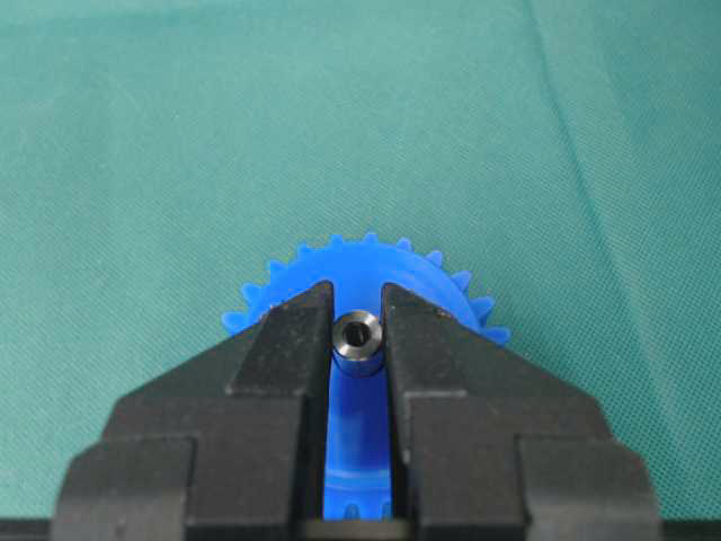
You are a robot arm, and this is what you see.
The point at 391,234 has a depth from the camera of 240mm.
From where the picture was taken, the pin seen at 358,334 is about 150mm away.
Out of the point at 416,114 and the point at 416,269, closest to the camera is the point at 416,269.
The straight-line distance between the point at 210,283 and the point at 480,227 is 90mm.
The straight-line distance between the pin seen at 358,334 and the point at 391,234 is 94mm.
